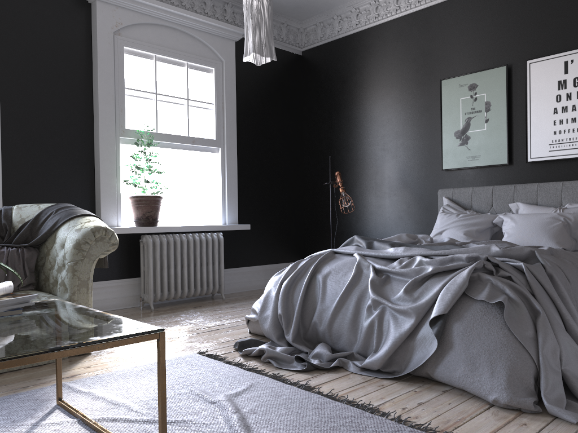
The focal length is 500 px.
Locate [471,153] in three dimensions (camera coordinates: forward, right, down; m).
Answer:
(5.67, 2.06, -0.83)

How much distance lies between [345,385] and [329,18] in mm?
5734

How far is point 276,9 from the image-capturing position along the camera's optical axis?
276 inches

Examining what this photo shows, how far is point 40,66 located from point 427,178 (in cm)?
444

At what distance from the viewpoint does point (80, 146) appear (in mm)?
5290

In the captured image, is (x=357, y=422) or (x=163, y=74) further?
(x=163, y=74)

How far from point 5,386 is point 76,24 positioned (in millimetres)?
3872

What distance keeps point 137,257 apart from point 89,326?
3928mm

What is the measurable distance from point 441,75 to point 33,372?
17.1 ft

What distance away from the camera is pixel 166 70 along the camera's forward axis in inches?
233

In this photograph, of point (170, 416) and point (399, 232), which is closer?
point (170, 416)

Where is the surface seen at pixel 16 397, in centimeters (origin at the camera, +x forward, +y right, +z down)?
(277, -151, 94)

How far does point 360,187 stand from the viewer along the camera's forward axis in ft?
22.5

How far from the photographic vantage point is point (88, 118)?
535cm

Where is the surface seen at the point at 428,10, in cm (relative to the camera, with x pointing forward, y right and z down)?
(607, 169, -262)

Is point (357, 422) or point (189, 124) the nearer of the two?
point (357, 422)

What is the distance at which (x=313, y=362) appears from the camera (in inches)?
128

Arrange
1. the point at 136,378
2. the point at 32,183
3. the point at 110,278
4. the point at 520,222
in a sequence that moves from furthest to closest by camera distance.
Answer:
the point at 110,278 → the point at 32,183 → the point at 520,222 → the point at 136,378

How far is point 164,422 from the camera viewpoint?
1.87 m

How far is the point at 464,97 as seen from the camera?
5.71 metres

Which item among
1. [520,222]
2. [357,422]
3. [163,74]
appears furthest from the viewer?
[163,74]

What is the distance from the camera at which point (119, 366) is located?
132 inches

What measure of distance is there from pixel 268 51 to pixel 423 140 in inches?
151
